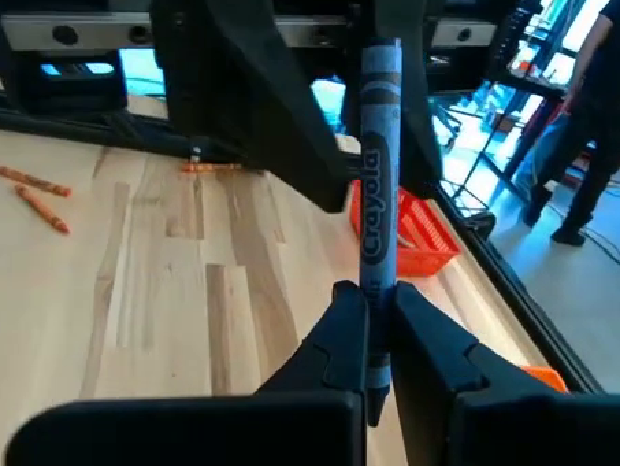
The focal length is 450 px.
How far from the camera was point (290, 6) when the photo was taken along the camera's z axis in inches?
5.90

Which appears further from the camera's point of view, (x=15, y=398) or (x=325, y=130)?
(x=15, y=398)

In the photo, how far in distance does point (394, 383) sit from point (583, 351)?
2388mm

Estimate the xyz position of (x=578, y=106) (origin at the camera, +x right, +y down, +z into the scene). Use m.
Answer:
(1.662, -0.783, 2.597)

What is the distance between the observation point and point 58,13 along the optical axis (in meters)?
0.14

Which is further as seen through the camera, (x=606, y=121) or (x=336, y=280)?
(x=606, y=121)

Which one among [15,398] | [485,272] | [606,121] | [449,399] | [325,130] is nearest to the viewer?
[449,399]

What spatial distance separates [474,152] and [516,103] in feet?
1.64

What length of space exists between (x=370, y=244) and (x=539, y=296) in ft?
8.30

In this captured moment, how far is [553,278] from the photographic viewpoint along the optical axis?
2471 millimetres

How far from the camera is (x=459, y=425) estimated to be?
57 mm

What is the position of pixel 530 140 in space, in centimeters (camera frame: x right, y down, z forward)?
(170.1, -71.1, 327.4)

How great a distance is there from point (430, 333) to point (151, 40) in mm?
123

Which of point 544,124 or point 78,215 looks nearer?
point 78,215

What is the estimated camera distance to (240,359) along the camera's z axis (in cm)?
41.6

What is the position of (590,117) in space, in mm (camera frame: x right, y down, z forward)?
(1713, -706, 2554)

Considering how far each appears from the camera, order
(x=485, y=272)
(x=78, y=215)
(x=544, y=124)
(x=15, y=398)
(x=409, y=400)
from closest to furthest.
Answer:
(x=409, y=400) < (x=15, y=398) < (x=78, y=215) < (x=485, y=272) < (x=544, y=124)

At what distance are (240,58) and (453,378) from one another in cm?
9.5

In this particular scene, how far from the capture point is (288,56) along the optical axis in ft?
0.39

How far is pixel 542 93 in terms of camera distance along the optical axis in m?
2.52

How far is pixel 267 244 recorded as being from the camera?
55.8 cm

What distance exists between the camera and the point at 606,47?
2.40 metres

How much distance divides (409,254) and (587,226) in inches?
127.96
